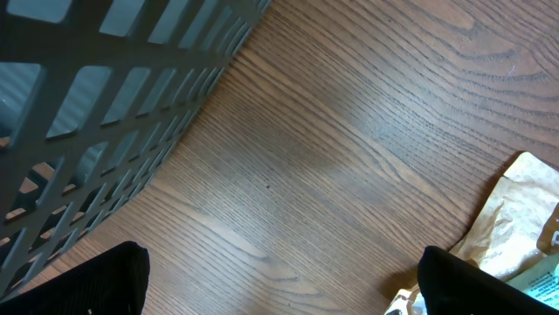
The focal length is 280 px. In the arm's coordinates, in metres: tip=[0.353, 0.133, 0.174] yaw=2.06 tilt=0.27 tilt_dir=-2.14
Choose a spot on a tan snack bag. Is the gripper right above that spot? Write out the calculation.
Tan snack bag: pixel (515, 228)
Spot straight below the gripper: (305, 151)
Offset right in the image ≈ 0.178 m
Offset up in the image ≈ -0.053 m
Image right, in the arm's axes = (cos(yaw), sin(yaw)) = (cos(2.06), sin(2.06)) = (-0.470, 0.883)
Image up, in the arm's axes = (-sin(yaw), cos(yaw)) = (-0.883, -0.470)
Move = offset right × image right + offset up × image up = 0.178 × (-0.470, 0.883) + (-0.053) × (-0.883, -0.470) = (-0.037, 0.182) m
New position = tip + move = (0.353, 0.133) + (-0.037, 0.182) = (0.316, 0.315) m
Length of the move = √((-0.037)² + 0.182²) = 0.186 m
Lined up (within 0.02 m)? 0.186 ≥ 0.02, so no
